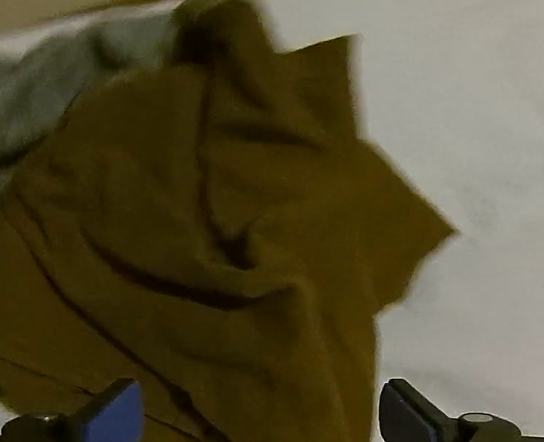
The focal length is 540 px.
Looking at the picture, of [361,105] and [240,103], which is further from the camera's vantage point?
[361,105]

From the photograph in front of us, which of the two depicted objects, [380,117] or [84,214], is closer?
[84,214]

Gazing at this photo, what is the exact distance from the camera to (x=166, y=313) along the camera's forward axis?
225 mm

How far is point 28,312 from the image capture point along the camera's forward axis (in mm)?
228

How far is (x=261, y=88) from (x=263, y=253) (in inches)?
3.24

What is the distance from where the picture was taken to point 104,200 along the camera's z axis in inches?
9.69

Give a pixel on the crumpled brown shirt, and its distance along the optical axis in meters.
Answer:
[190,240], 0.232 meters

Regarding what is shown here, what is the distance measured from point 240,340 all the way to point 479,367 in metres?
0.169

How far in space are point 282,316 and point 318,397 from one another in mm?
39

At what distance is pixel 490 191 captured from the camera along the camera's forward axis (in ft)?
1.256

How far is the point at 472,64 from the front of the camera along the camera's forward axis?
46.5 cm

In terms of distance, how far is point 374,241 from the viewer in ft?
1.001

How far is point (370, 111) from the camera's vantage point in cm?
41.3

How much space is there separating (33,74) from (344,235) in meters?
0.203

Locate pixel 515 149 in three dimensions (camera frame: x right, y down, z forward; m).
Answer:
(0.198, -0.062, 0.411)

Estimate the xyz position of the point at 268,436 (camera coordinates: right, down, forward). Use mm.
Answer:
(-1, 91, 216)

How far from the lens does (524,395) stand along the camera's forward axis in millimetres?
298

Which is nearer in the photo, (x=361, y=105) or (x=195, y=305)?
(x=195, y=305)
